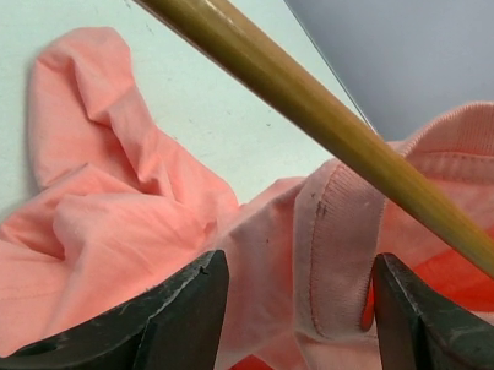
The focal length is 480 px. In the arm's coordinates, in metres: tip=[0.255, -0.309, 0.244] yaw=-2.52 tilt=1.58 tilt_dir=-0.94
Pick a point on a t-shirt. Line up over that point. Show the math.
T-shirt: at (117, 228)
Spot straight below the gripper: (298, 261)
Gap right in the image ≈ -0.014 m
Gap up in the image ≈ 0.110 m
Image right, in the arm's axes = (cos(yaw), sin(yaw)) = (cos(-2.52), sin(-2.52)) = (-0.813, -0.582)
Image up, in the arm's axes = (-sin(yaw), cos(yaw)) = (0.582, -0.813)
Move = gap right × image right + gap up × image up = -0.014 × (-0.813, -0.582) + 0.110 × (0.582, -0.813) = (0.075, -0.081) m
Target = tip + move = (0.255, -0.309) + (0.075, -0.081) = (0.330, -0.390) m
Distance to move = √(0.075² + (-0.081)²) = 0.110 m
Lined up to begin with (within 0.02 m)? 0.110 ≥ 0.02, so no
